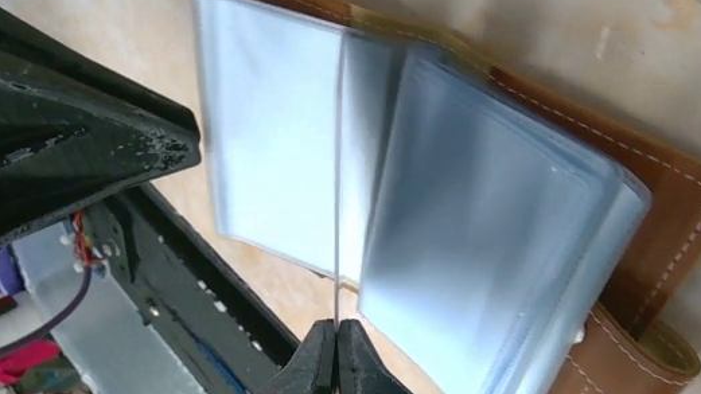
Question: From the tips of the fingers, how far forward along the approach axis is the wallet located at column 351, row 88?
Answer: Roughly 5.6cm.

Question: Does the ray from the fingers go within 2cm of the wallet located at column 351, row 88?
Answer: No.

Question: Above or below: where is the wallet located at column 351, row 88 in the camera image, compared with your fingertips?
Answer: Above.

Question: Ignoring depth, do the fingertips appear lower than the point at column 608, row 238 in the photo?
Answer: Yes.

